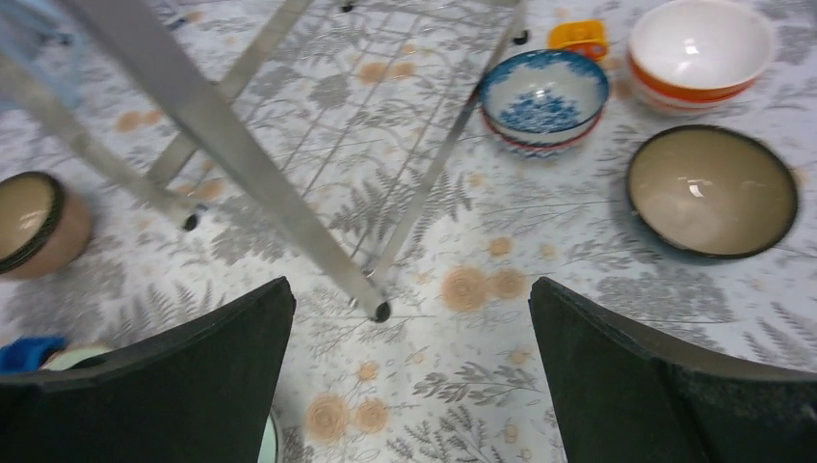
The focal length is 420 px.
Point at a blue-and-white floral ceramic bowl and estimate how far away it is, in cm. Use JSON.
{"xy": [545, 89], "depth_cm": 43.8}
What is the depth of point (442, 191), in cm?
44.9
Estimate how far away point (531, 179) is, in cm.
43.6
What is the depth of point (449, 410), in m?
0.357
